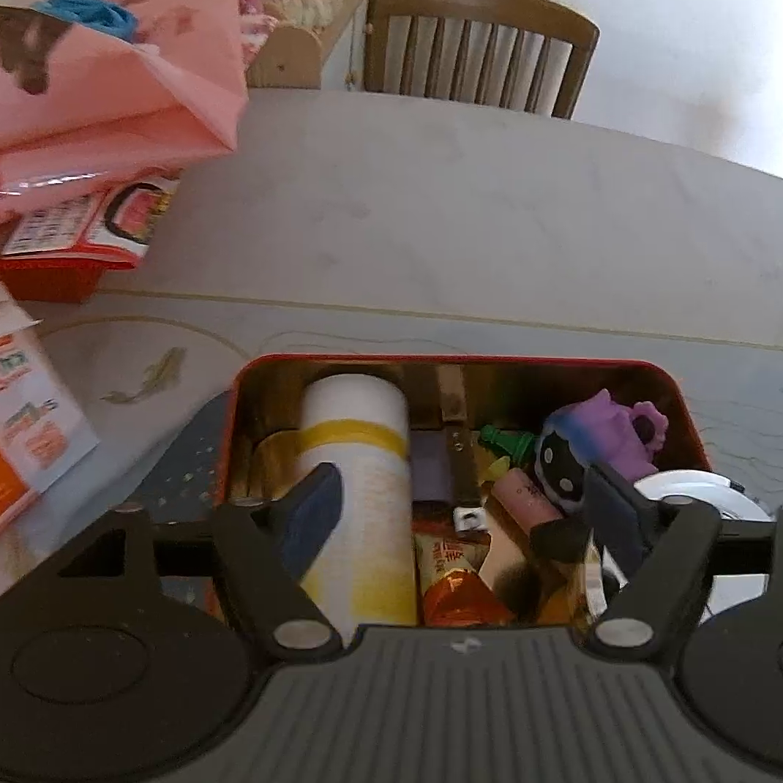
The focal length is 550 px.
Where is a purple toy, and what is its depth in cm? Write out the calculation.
Pixel: (593, 430)
Endpoints: (536, 476), (660, 413)
Size in pixels = sqrt((660 - 536)^2 + (476 - 413)^2) = 139 px
Actual size ≈ 5.7 cm
Depth = focal length * actual size / size in pixels = 550 * 5.7 / 139 = 22.6 cm
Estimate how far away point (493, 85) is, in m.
1.057
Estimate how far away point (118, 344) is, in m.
0.264
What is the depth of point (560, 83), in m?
1.026
